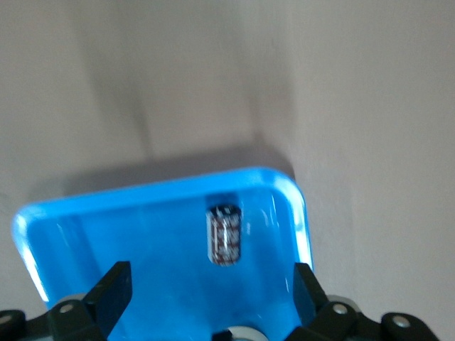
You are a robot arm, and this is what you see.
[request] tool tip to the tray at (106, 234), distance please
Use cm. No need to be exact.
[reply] 16
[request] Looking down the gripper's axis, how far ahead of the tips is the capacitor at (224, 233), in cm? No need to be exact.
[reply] 7
